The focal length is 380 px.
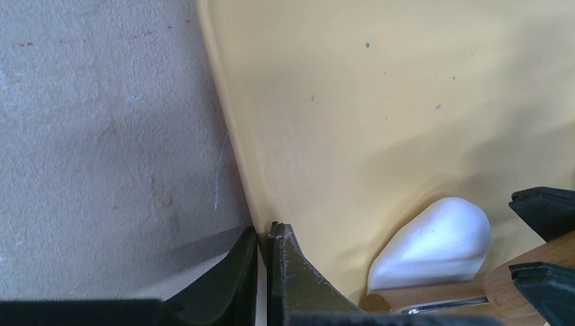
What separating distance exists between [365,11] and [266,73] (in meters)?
0.045

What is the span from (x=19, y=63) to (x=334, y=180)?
11.4 centimetres

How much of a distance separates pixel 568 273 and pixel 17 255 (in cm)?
18.1

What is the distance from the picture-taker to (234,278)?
3.64 inches

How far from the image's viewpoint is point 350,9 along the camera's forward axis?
0.452 ft

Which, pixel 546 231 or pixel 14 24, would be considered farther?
pixel 546 231

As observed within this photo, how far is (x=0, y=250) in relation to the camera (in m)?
0.115

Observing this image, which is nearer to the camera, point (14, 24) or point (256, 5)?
point (14, 24)

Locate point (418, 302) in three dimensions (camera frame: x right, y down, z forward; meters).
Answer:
(0.063, 0.067, 0.177)

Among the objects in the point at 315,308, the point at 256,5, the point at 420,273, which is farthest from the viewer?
the point at 420,273

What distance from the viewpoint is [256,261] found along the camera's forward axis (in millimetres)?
115

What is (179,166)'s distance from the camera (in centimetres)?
13.1

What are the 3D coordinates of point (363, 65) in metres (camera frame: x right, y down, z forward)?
(0.030, -0.038, 0.147)

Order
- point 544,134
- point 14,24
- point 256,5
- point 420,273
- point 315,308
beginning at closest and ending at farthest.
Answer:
point 315,308
point 14,24
point 256,5
point 420,273
point 544,134

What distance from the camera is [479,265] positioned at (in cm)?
20.2

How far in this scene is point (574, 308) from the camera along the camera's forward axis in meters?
0.128

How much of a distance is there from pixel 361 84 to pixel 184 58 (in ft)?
0.227

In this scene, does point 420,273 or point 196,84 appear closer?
point 196,84

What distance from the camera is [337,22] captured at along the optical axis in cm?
13.7

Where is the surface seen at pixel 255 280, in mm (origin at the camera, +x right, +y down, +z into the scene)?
(-8, 29, 92)

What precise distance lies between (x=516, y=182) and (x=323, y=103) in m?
0.144

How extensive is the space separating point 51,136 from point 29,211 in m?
0.025

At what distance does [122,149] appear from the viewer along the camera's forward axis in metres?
0.121
